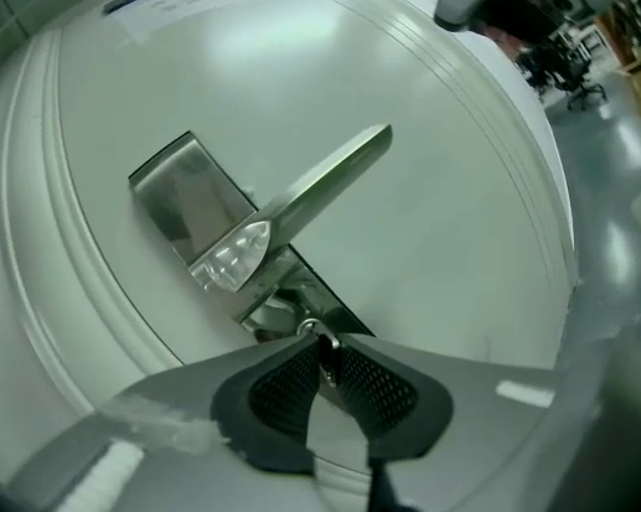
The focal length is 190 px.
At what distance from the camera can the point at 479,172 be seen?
8.73 inches

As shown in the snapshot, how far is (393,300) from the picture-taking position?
16.2 cm

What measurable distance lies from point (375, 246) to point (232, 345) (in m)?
0.14

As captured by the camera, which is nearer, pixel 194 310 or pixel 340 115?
pixel 194 310

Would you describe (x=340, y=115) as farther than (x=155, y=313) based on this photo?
Yes

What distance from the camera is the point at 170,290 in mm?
112

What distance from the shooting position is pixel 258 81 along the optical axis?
134mm

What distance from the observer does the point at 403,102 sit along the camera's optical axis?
186 millimetres

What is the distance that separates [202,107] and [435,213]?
0.26m

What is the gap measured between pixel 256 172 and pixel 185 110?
0.09 meters

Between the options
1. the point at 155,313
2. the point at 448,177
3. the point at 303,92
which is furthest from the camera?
the point at 448,177

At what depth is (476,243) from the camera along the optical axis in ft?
0.67

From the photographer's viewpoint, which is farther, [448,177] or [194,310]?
[448,177]

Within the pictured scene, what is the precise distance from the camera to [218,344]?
0.391 ft

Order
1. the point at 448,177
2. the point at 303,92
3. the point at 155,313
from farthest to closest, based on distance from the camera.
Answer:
the point at 448,177 → the point at 303,92 → the point at 155,313

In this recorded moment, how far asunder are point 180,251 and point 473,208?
324 millimetres

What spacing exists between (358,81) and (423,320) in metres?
0.28

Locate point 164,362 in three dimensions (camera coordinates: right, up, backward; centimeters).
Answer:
(-11.3, -8.1, -10.5)

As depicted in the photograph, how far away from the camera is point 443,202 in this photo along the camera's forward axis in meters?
0.19

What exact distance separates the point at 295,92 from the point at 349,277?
0.611ft

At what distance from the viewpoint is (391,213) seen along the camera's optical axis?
6.56 inches

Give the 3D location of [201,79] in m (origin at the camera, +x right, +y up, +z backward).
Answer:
(-0.118, 0.169, -0.117)

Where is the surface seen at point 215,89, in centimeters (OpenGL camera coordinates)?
(-10.0, 15.4, -12.2)
